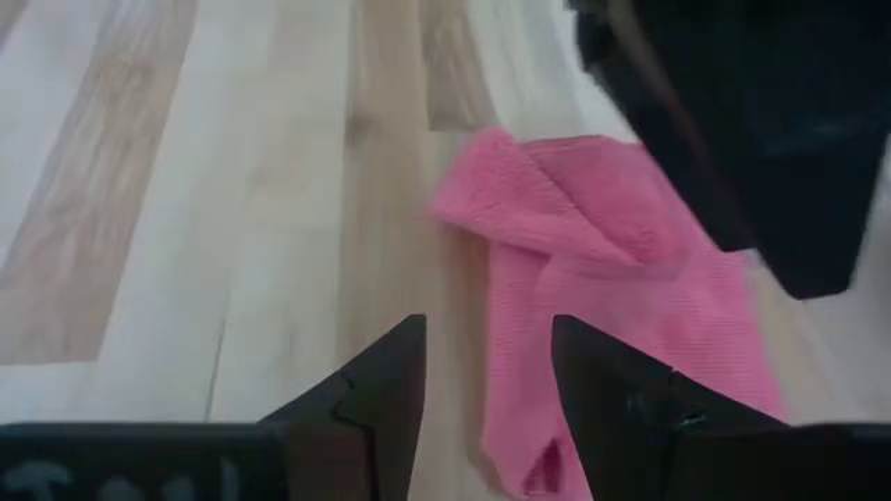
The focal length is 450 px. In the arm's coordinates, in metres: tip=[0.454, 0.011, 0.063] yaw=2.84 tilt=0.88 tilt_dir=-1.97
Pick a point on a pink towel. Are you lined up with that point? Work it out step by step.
Pink towel: pixel (607, 258)
Where the gripper would land if lowered vertically: (453, 396)
Error right in the picture ≈ 0.061 m
Error up in the picture ≈ 0.053 m
Picture right, in the arm's axes = (cos(yaw), sin(yaw)) = (cos(2.84), sin(2.84)) = (-0.955, 0.297)
Picture up, in the arm's axes = (-sin(yaw), cos(yaw)) = (-0.297, -0.955)
Move = error right × picture right + error up × picture up = 0.061 × (-0.955, 0.297) + 0.053 × (-0.297, -0.955) = (-0.074, -0.032) m
Goal = tip + move = (0.454, 0.011) + (-0.074, -0.032) = (0.380, -0.021) m
Length of the move = √((-0.074)² + (-0.032)²) = 0.081 m
Lined up (within 0.02 m)? 0.081 ≥ 0.02, so no
